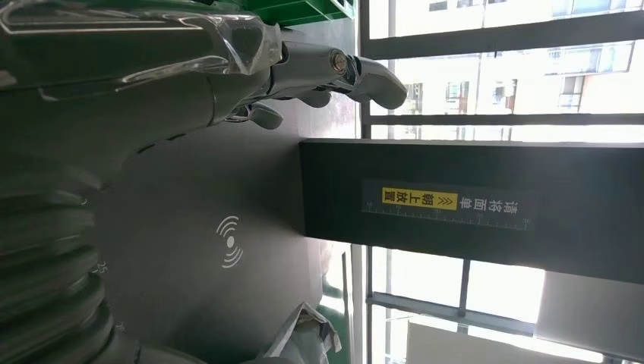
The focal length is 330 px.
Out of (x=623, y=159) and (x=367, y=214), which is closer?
(x=623, y=159)

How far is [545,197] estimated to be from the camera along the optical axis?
1.219 ft

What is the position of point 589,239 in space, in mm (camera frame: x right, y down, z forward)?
(302, 61, 365)

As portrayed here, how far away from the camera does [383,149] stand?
0.434 meters

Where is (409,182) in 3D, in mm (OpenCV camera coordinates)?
(115, -3, 430)

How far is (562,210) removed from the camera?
0.369 meters

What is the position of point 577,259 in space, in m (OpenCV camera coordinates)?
(0.296, 0.087, 0.376)

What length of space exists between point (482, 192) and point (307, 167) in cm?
23.6

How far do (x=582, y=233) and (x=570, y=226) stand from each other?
0.046 ft

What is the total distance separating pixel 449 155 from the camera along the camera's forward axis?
0.402 meters

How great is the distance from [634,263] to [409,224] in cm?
24.2

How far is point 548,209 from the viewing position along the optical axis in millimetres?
374

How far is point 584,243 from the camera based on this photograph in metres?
0.369

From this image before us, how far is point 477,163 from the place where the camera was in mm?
392

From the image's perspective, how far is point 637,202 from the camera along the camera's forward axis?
34.1cm

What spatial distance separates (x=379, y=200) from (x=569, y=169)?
0.219 metres

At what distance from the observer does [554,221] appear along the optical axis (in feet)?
1.229

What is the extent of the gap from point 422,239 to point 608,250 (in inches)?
7.89

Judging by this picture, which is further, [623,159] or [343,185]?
[343,185]

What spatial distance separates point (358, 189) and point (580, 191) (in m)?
0.255
